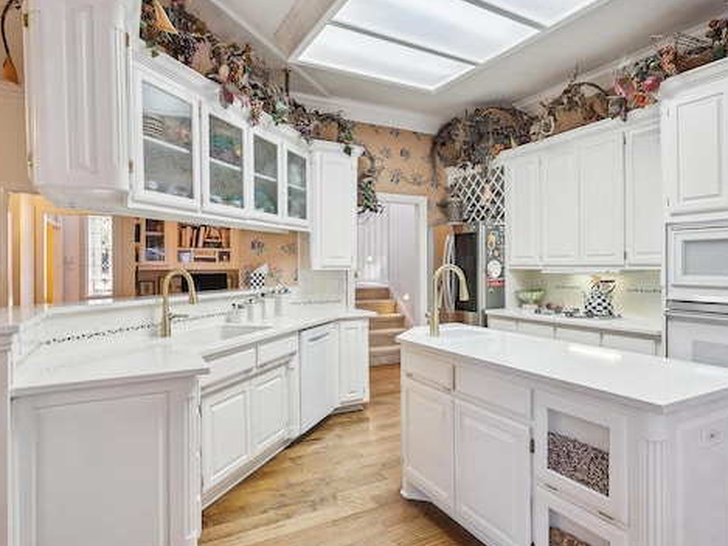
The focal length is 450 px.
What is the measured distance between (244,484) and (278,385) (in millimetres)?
613

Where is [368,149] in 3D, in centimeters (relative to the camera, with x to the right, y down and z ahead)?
(7, -136, 495)

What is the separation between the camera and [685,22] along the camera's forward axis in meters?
2.95

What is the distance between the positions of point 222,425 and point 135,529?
69cm

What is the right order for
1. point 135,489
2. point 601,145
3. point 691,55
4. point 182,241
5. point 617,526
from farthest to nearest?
point 182,241 → point 601,145 → point 691,55 → point 135,489 → point 617,526

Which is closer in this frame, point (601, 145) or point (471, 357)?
point (471, 357)

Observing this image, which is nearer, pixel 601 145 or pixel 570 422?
pixel 570 422

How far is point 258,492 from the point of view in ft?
8.71

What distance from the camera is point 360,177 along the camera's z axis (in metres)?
4.67

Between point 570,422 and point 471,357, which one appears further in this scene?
point 471,357

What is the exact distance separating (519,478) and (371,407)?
2.54 metres

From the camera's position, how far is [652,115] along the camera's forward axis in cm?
302

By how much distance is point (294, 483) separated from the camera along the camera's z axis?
2.75m

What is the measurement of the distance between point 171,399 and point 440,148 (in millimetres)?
4215

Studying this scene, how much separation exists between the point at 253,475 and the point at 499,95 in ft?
13.0

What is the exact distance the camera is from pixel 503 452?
177cm

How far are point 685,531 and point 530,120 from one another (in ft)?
13.5

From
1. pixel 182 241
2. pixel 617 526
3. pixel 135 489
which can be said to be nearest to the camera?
pixel 617 526

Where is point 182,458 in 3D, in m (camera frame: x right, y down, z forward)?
(-0.73, 0.75, 1.93)

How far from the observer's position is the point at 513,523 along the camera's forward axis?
174cm

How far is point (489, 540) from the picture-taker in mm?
1893

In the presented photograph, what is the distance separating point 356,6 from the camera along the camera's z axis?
269 centimetres

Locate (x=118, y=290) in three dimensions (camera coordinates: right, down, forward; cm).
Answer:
(-221, 16, 431)
